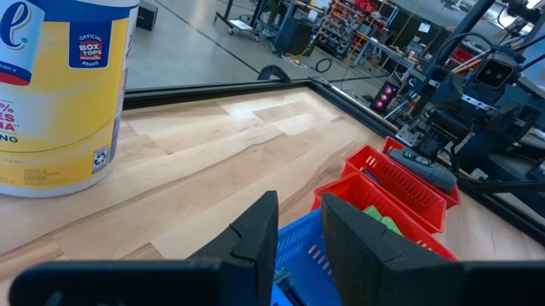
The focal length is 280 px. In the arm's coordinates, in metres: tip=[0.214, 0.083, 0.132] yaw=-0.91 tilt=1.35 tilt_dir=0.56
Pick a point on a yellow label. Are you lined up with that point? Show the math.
Yellow label: pixel (60, 94)
Going straight down, the gripper lands: below the picture
Gap right in the picture ≈ -0.144 m
Gap up in the picture ≈ 0.090 m
Picture right, in the arm's axes = (cos(yaw), sin(yaw)) = (cos(-0.91), sin(-0.91)) = (0.614, -0.790)
Picture up, in the arm's axes = (-sin(yaw), cos(yaw)) = (0.790, 0.614)
Move = gap right · picture right + gap up · picture up = -0.144 · (0.614, -0.790) + 0.090 · (0.790, 0.614) = (-0.017, 0.169) m
New position = tip + move = (0.214, 0.083) + (-0.017, 0.169) = (0.197, 0.252) m
Length of the move = √((-0.017)² + 0.169²) = 0.170 m
Lined up (within 0.02 m)? 0.170 ≥ 0.02, so no
